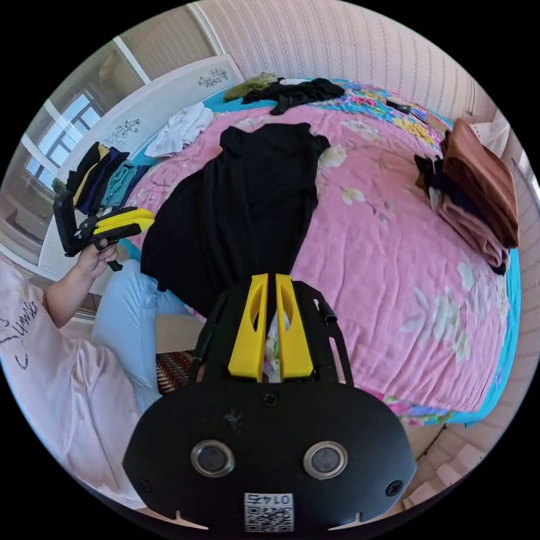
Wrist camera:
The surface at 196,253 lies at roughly 32.3 cm from the camera.
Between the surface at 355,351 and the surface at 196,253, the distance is 36.2 cm.
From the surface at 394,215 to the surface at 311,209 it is 17.8 cm.
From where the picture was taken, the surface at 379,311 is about 21.5 cm away.
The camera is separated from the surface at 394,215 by 25.2 cm.
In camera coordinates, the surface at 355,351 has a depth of 21.1 cm.
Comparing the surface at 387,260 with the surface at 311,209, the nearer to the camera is the surface at 387,260.
